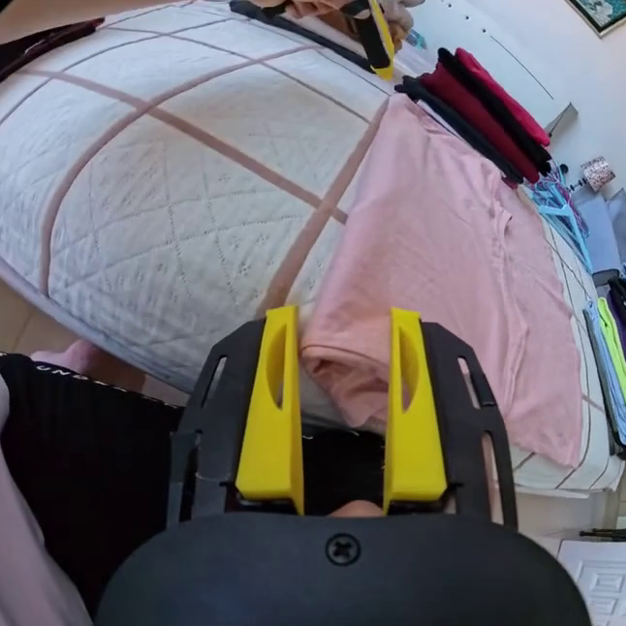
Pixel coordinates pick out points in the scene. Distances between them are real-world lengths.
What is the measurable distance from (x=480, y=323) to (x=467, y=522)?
0.24m

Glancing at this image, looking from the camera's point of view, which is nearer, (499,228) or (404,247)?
(404,247)

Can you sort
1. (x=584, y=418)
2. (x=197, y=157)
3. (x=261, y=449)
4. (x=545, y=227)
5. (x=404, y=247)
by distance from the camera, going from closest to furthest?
(x=261, y=449) → (x=197, y=157) → (x=404, y=247) → (x=584, y=418) → (x=545, y=227)

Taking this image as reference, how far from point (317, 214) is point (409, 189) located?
0.13 m

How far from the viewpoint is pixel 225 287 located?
169mm

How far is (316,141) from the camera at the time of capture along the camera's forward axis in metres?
0.23

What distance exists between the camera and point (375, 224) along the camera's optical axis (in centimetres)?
20.6

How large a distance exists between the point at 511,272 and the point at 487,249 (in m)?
0.05

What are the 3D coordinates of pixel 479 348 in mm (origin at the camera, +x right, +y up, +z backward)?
(153, -30, -220)

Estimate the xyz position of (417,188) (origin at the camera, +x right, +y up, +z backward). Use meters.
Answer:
(0.108, 0.138, -0.268)

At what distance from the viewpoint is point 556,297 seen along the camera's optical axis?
0.36 metres

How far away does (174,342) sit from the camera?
18.4 cm

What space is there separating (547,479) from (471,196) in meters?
0.47

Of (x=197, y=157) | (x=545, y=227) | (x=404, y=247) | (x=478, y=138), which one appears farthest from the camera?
(x=545, y=227)

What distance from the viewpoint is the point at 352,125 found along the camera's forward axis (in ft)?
0.90

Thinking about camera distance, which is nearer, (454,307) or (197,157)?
(197,157)

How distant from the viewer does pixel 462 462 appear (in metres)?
0.06

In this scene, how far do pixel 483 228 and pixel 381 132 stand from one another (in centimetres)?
18.0

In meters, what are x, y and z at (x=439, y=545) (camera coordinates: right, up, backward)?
(0.024, -0.045, -0.037)

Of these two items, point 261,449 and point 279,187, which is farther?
point 279,187

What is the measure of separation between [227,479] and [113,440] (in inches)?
5.31

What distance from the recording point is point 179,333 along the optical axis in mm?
180

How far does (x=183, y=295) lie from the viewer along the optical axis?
16.9cm
